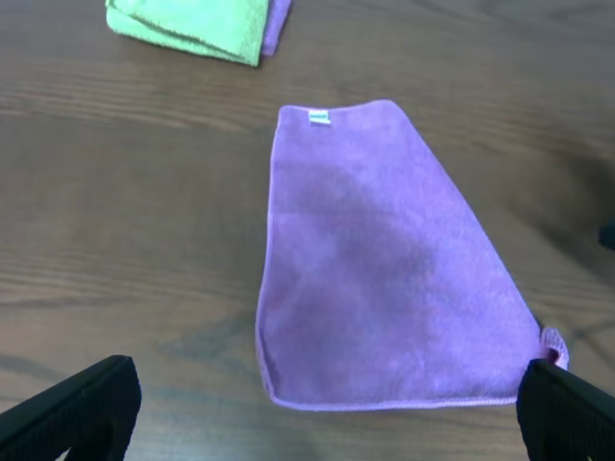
Compared with the fingertips, the purple cloth seen at x=396, y=327 sits off to the side by 2.4 inches to the right.
The sideways and vertical offset from the gripper's axis to the lime-green cloth seen at x=209, y=27 is 4.7 inches to the left and 2.9 inches up.
In the gripper's forward direction, the gap from the tips to the lime-green cloth seen at x=209, y=27 measures 15.8 inches.
